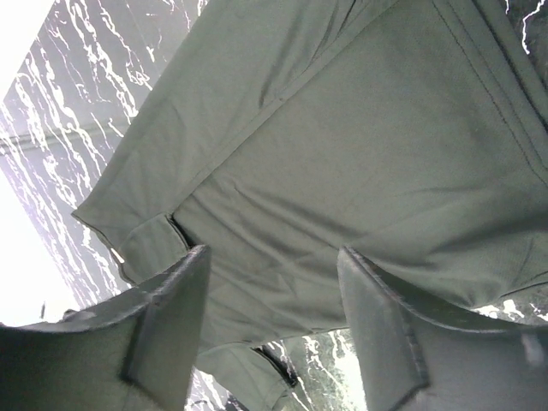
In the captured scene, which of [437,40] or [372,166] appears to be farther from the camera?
[372,166]

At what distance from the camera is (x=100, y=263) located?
61.4cm

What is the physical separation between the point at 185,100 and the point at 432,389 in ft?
1.145

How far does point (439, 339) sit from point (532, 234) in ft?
0.719

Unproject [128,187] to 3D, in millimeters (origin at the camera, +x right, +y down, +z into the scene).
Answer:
(-209, -31, 467)

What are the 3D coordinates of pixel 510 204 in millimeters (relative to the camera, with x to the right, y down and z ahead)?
(159, -3, 226)

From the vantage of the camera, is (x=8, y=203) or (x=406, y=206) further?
(x=8, y=203)

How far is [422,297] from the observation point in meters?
0.088

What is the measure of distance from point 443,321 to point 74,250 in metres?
0.738

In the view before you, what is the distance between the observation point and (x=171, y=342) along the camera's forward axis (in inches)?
3.81

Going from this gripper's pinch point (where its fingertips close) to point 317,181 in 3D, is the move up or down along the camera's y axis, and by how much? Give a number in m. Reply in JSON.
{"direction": "up", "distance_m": 0.045}

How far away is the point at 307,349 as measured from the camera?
1.287ft

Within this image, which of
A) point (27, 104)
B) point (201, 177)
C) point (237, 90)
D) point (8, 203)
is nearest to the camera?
point (237, 90)

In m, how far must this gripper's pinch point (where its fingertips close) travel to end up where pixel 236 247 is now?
0.250

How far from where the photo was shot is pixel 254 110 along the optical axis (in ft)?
1.016

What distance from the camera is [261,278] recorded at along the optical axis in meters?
0.390

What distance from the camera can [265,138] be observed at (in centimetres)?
31.5

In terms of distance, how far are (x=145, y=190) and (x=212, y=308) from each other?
185 millimetres

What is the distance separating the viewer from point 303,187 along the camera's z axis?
312 mm

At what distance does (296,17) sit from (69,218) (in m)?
0.564

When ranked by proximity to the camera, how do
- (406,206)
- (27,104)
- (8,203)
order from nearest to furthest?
(406,206) < (27,104) < (8,203)

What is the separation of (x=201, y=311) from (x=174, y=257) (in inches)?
14.01

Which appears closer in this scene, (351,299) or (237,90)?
(351,299)

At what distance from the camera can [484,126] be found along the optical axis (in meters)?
0.218

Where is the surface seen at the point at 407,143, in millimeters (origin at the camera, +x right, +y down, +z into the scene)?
(96, -49, 248)

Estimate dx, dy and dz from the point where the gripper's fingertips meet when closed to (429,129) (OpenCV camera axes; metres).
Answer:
(0.110, -0.076, 0.087)

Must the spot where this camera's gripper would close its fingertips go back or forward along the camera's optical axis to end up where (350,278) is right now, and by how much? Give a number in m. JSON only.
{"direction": "back", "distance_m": 0.020}
